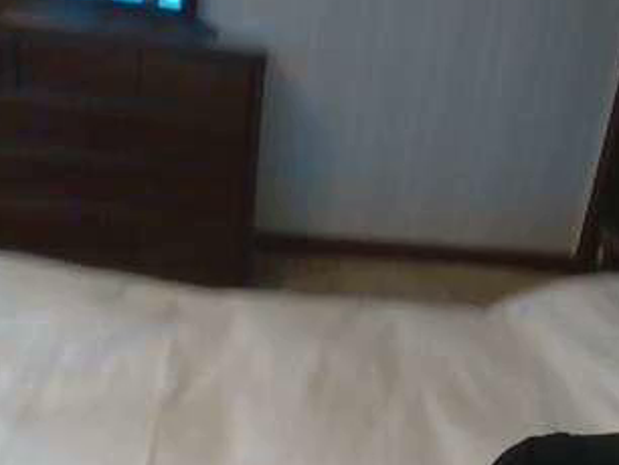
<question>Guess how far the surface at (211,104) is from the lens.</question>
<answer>From the viewpoint of this photo, the surface at (211,104) is 282.3 cm away.</answer>
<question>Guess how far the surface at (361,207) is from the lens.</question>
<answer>From the viewpoint of this photo, the surface at (361,207) is 350.8 cm away.</answer>
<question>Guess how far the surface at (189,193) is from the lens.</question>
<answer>From the viewpoint of this photo, the surface at (189,193) is 291.0 cm away.</answer>
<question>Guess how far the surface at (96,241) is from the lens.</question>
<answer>From the viewpoint of this photo, the surface at (96,241) is 293.2 cm away.</answer>
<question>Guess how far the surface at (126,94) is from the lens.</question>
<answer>From the viewpoint of this photo, the surface at (126,94) is 279.0 cm away.</answer>
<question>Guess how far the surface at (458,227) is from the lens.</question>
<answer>From the viewpoint of this photo, the surface at (458,227) is 357.9 cm away.</answer>
